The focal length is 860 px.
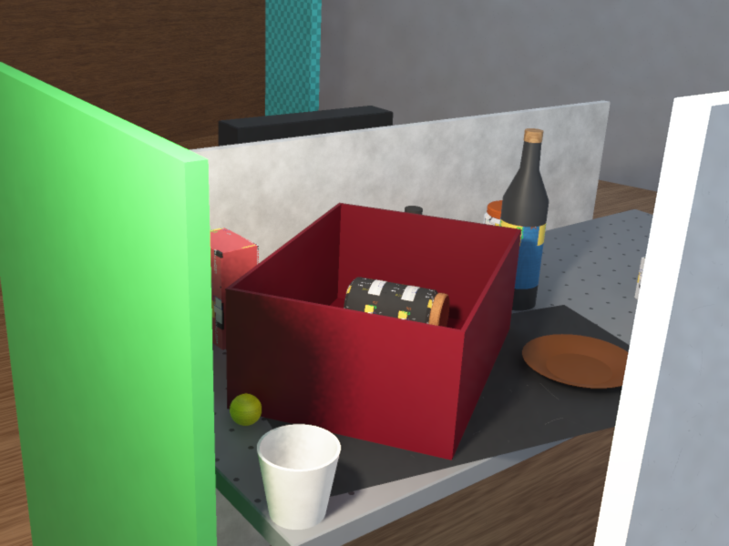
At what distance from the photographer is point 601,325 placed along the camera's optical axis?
55.60 inches

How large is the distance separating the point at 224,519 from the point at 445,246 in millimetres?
766

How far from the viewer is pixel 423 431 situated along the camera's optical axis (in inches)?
40.48

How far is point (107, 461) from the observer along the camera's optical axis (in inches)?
37.27

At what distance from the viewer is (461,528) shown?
6.267 ft

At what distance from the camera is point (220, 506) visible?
1705mm

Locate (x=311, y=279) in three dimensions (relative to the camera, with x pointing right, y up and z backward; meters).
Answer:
(-0.082, -0.011, -1.321)

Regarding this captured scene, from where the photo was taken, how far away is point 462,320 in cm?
139.6

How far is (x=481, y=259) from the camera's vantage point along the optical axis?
1.352 meters

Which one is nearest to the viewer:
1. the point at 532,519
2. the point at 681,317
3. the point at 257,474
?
the point at 681,317

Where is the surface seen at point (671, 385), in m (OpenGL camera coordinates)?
(0.171, -0.063, -0.478)

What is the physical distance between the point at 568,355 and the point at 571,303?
21.6 centimetres

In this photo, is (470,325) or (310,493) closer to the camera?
(310,493)

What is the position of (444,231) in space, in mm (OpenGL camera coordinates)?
(126, 66, -1356)

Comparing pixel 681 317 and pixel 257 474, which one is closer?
pixel 681 317

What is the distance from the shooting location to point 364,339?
1.012m

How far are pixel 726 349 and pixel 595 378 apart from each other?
0.742 meters

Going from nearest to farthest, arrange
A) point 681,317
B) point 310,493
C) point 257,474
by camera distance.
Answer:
point 681,317, point 310,493, point 257,474

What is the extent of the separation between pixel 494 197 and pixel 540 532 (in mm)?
756

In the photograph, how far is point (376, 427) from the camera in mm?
1048

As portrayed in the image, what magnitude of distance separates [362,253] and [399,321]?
0.440 m

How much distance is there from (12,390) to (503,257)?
1691 millimetres
